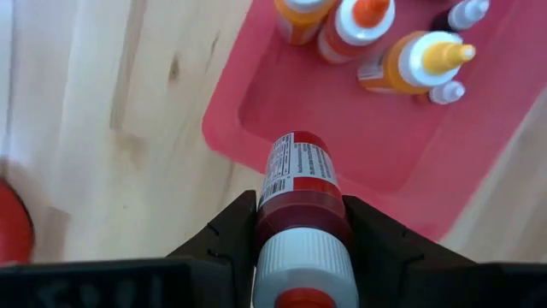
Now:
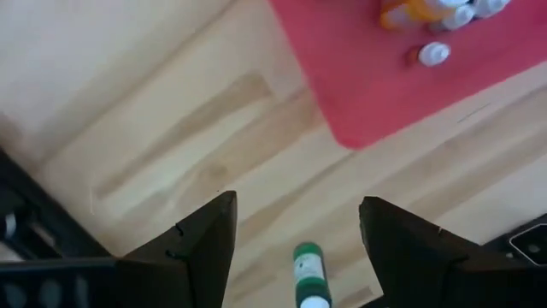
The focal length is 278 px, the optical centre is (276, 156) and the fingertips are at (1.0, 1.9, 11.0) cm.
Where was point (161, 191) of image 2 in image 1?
out of view
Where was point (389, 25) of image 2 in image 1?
[370, 90]
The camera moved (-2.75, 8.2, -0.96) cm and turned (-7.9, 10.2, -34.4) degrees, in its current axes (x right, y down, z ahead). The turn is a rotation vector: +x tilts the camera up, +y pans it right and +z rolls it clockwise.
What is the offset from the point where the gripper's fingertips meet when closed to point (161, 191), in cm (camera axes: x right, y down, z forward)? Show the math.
Same point in image 1: out of view, so can't triangulate
Depth ≈ 32.1 cm
Right of the camera = (x - centre x) * depth / focal length = (161 - 276) * 32.1 / 278 = -13.3 cm
Down from the camera = (y - centre y) * depth / focal length = (191 - 156) * 32.1 / 278 = 4.0 cm
Offset = (right, down, depth) - fingertips = (-13.3, 4.0, 32.1) - (1.0, 1.9, 11.0) = (-14.3, 2.1, 21.1) cm
Is that point where the fingertips would close? no
